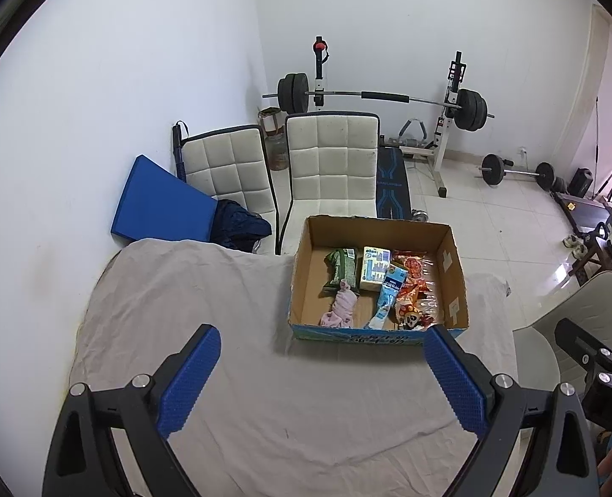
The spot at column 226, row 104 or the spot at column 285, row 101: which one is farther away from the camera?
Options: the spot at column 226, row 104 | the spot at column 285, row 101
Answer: the spot at column 285, row 101
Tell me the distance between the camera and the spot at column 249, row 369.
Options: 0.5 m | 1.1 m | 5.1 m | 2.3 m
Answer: 0.5 m
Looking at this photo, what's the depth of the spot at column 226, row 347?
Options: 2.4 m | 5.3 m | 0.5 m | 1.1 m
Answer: 0.5 m
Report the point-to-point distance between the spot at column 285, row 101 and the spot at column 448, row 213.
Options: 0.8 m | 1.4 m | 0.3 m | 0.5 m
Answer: 1.4 m
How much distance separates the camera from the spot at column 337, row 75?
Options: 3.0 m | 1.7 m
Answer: 1.7 m
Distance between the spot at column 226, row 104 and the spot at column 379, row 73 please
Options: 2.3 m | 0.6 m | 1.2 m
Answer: 1.2 m
